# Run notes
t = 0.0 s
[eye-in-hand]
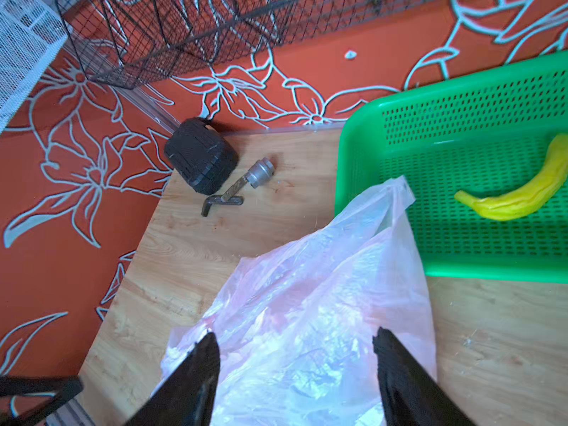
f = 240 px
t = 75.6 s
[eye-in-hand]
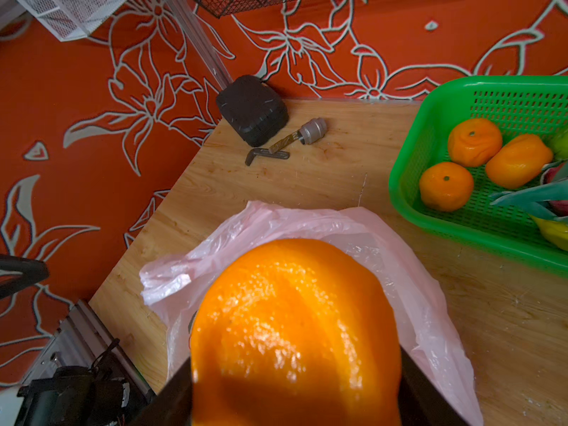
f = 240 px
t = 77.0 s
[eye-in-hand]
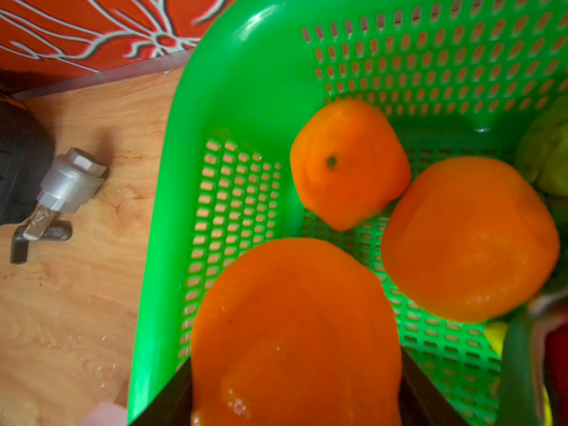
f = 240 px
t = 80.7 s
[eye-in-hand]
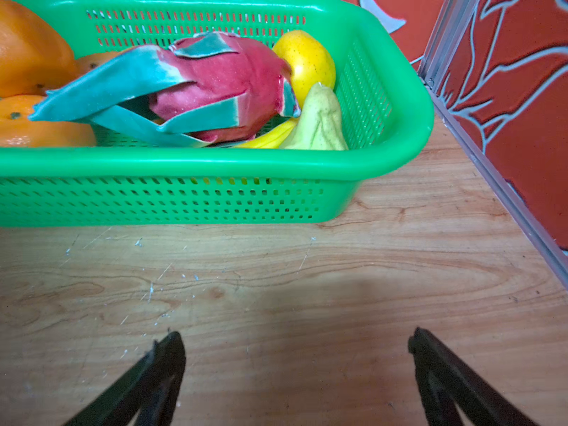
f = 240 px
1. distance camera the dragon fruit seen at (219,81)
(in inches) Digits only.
7.0
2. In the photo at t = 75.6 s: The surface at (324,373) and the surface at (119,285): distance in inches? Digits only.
28.0
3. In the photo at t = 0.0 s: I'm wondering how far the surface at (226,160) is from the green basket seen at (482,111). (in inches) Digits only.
20.7
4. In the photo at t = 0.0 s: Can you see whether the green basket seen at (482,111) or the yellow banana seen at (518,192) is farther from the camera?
green basket
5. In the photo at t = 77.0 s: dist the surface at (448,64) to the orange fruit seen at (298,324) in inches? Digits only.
5.3
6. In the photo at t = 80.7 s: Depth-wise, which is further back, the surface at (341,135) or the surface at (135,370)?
surface at (341,135)
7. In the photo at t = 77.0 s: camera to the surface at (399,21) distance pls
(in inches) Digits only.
4.0
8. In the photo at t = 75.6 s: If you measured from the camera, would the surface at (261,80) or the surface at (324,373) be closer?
surface at (324,373)
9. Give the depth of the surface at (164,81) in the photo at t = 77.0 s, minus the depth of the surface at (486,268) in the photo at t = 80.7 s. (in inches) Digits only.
3.9
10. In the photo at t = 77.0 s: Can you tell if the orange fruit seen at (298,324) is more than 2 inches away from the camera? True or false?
True
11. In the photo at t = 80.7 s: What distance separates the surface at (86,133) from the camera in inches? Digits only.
9.0
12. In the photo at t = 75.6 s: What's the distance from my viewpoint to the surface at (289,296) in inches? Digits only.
2.7
